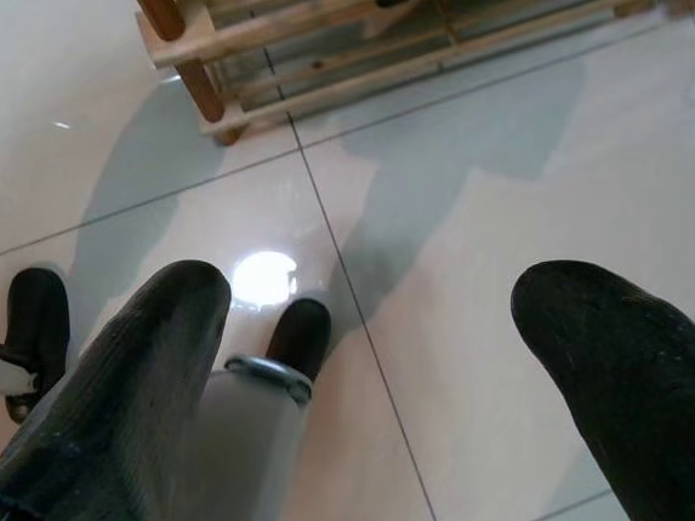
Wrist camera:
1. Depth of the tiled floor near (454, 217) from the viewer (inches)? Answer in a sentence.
Along the camera's viewing axis, the tiled floor near (454, 217) is 24.9 inches out.
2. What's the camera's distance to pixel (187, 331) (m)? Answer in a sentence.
From where the picture was taken, pixel (187, 331) is about 0.079 meters away.
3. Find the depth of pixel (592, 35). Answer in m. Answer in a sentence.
Pixel (592, 35) has a depth from the camera of 0.646 meters.
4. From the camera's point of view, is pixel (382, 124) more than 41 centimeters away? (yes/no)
Yes.
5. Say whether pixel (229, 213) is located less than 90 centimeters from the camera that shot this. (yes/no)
Yes.
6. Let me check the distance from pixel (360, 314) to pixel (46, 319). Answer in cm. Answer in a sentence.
A string stretched from pixel (360, 314) to pixel (46, 319) would measure 39.8 centimeters.
